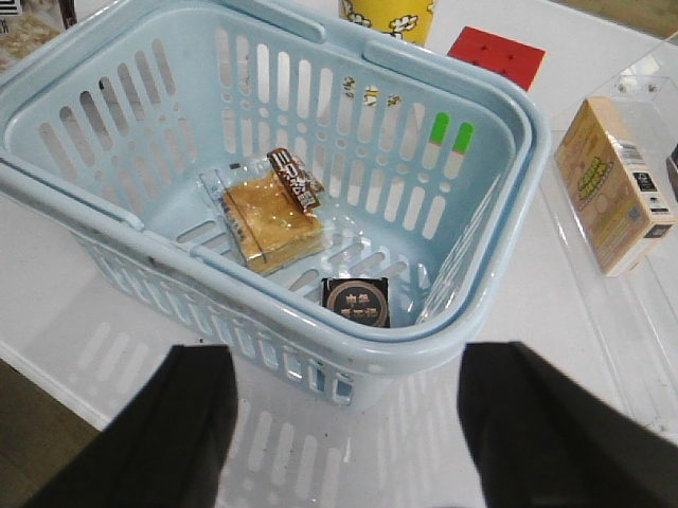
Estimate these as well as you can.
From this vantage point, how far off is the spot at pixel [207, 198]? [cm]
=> 50.6
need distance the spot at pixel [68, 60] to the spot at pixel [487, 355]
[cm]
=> 34.3
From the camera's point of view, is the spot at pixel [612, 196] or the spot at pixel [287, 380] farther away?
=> spot at pixel [612, 196]
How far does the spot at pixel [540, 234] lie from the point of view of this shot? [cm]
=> 51.5
